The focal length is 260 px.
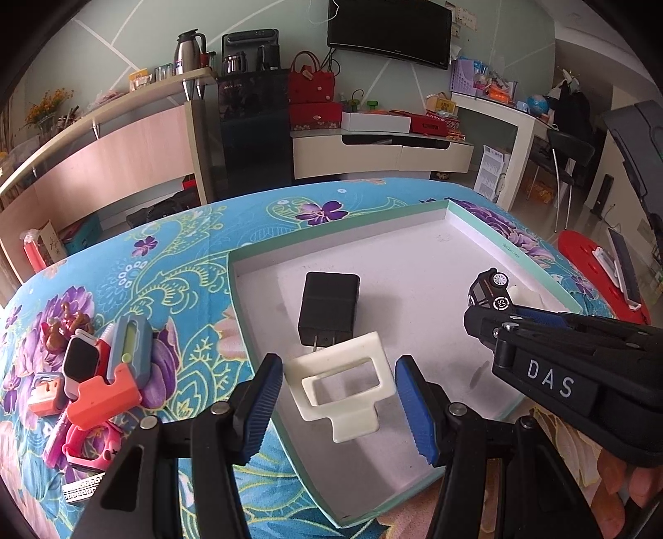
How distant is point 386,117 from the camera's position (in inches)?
46.53

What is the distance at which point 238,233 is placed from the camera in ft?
0.94

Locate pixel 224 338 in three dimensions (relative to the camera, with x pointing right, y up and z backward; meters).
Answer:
(-0.090, -0.038, -0.189)

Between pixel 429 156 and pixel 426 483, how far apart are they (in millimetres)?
1718

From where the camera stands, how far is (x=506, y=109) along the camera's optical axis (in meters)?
1.06

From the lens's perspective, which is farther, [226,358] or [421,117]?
[421,117]

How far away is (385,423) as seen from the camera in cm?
14.5

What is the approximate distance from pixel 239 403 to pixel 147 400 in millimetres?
141

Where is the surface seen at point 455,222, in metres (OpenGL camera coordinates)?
(0.164, 0.096, -0.314)

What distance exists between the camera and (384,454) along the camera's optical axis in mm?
131

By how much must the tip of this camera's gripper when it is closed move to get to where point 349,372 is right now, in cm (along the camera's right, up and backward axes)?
(1.0, -2.1, -4.0)

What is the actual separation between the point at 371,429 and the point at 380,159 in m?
1.47

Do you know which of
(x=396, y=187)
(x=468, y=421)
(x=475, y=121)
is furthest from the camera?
(x=475, y=121)

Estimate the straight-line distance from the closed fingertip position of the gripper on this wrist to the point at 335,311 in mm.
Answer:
50

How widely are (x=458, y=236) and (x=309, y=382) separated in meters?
0.27

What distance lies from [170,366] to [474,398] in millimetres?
235

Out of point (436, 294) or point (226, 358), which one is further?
point (436, 294)

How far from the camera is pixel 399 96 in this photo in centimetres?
136.4

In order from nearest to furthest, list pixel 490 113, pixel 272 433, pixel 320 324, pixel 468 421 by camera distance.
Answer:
pixel 468 421
pixel 272 433
pixel 320 324
pixel 490 113

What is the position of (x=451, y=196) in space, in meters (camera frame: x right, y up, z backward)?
(0.199, 0.165, -0.385)

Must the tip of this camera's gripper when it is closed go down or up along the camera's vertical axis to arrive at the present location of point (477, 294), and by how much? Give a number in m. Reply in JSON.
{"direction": "up", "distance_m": 0.033}

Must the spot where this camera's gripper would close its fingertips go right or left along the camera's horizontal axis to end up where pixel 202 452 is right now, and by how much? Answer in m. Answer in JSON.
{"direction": "left", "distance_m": 0.035}

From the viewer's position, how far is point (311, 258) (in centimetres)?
25.8

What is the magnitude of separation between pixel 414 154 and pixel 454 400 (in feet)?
5.13

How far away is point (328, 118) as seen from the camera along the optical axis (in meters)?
1.19

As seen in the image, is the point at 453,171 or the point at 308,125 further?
the point at 453,171

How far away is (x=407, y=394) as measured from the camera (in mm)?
94
